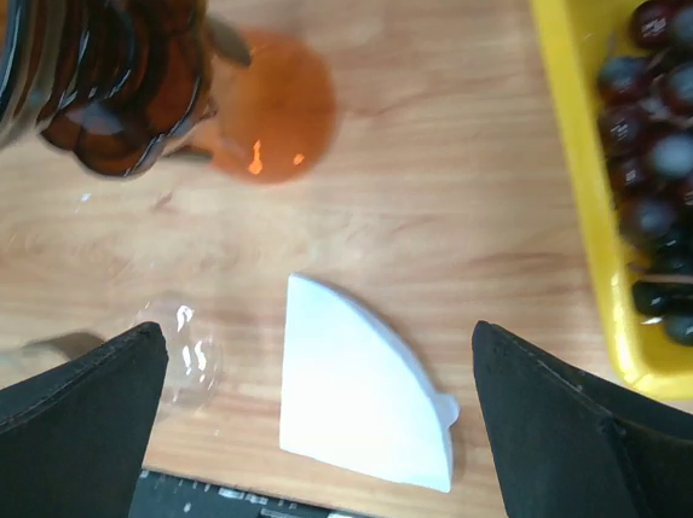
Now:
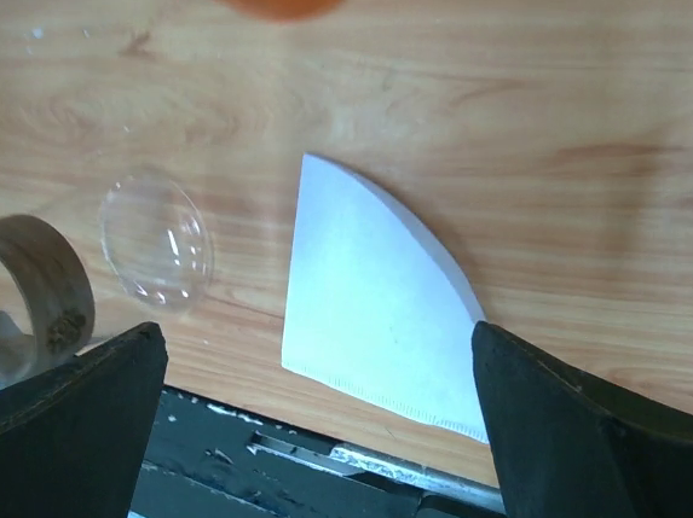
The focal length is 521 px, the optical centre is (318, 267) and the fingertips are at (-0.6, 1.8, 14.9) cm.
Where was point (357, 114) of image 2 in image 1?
[326, 244]
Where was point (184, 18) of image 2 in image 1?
[198, 184]
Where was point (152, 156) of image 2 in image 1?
[173, 283]
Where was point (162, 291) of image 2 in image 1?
[179, 391]
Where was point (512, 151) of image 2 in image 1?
[435, 263]
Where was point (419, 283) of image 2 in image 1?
[382, 365]
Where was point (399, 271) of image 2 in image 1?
[367, 356]
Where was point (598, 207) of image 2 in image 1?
[499, 297]
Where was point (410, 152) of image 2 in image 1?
[365, 269]
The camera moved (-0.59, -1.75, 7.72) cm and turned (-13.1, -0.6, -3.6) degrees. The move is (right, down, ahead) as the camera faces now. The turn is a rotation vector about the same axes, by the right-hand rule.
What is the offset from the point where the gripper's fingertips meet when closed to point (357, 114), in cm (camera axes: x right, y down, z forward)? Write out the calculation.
Match in image 1: (326, 244)
Lens distortion: small
Without the rotation = (326, 244) rotated by (13.1, 0.6, 3.6) degrees = (337, 122)
Parallax in x = 337 - 357 = -20 px
Pixels from centre = 337 - 318 = 19 px
Depth = (focal length * move right - pixels from centre * move ahead) / parallax = (521 * (-0.59) - 19 * 7.72) / (-20) = (-307.39 - 146.68) / (-20) = -454.07 / (-20) = 22.7 cm
Right of the camera = (x - centre x) * depth / focal length = (357 - 318) * 22.7 / 521 = 1.7 cm
Down from the camera = (y - centre y) * depth / focal length = (114 - 267) * 22.7 / 521 = -6.7 cm
Offset = (right, down, depth) - fingertips = (1.7, -6.7, 22.7) - (-0.6, 1.8, 14.9) = (2.3, -8.5, 7.8) cm
Between the fingers? no
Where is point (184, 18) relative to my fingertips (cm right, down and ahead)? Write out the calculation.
Match in image 1: (198, 184)
Lens distortion: small, but the shift is too small to rely on once the turn is undone
Depth: about 24.9 cm
Right of the camera = (x - centre x) * depth / focal length = (184 - 318) * 24.9 / 521 = -6.4 cm
Down from the camera = (y - centre y) * depth / focal length = (18 - 267) * 24.9 / 521 = -11.9 cm
Offset = (right, down, depth) - fingertips = (-6.4, -11.9, 24.9) - (-0.6, 1.8, 14.9) = (-5.8, -13.7, 10.0) cm
Between the fingers? no
